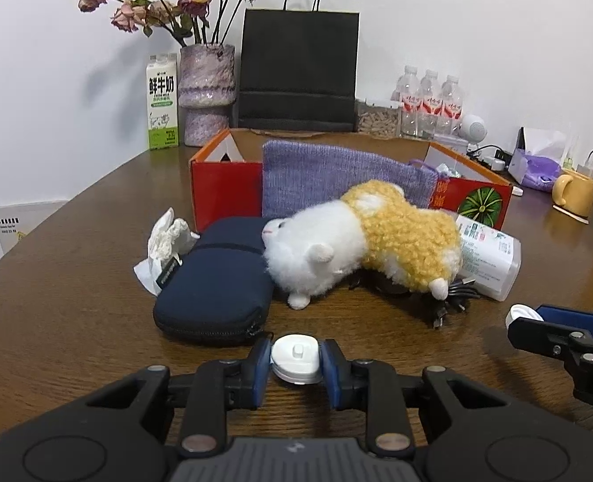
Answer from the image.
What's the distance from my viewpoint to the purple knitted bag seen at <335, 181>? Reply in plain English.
Maybe 260 mm.
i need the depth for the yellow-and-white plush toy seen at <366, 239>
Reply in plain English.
It's about 217 mm away.
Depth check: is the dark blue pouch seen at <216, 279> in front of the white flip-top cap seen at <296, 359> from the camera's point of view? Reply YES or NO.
NO
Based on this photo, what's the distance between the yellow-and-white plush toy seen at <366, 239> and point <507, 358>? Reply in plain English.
They're about 128 mm apart.
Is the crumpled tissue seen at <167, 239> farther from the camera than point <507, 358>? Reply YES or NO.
YES
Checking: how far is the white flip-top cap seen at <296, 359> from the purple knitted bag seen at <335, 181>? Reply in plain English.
I'd say 156 mm.
